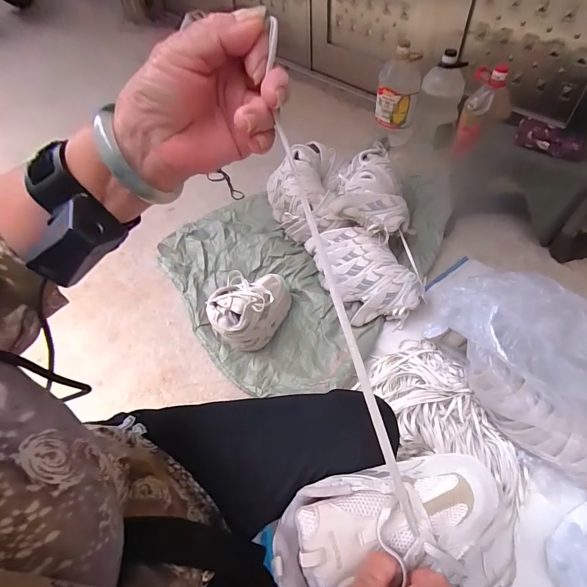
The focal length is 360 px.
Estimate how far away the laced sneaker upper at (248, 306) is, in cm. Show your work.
Edges: (205, 308), (290, 307)
Real span ≈ 21.5 cm
Span in pixels = √((290 − 205)² + (308 − 307)²) = 85 px
Distance = focal length × real span ÷ span in pixels = 360 × 21.5 ÷ 85 = 91.1 cm
